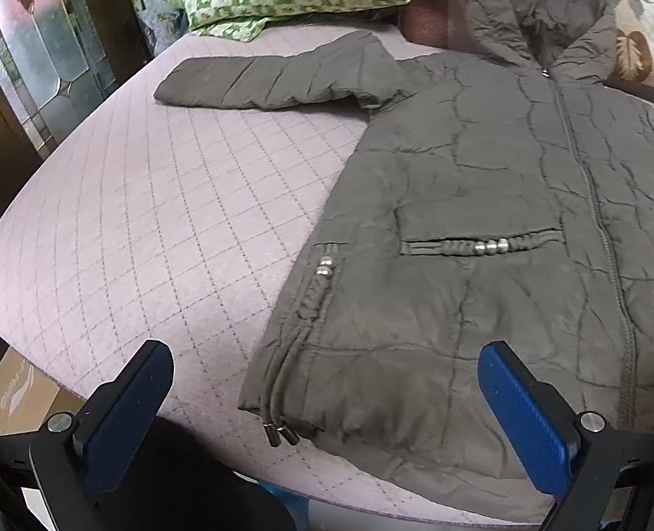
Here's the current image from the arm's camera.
Q: Determine the additional camera distance of the spot at pixel [380, 529] over the spot at pixel [206, 418].
1: 256 mm
2: 118 mm
3: 54 mm
A: 1
Q: Determine the additional camera distance of the spot at pixel [57, 136] over the spot at pixel [595, 407].
1: 405 mm
2: 589 mm
A: 2
Q: Determine the additional camera distance of the spot at pixel [30, 198] over the spot at pixel [356, 364].
1: 529 mm
2: 331 mm
3: 845 mm
4: 207 mm
A: 4
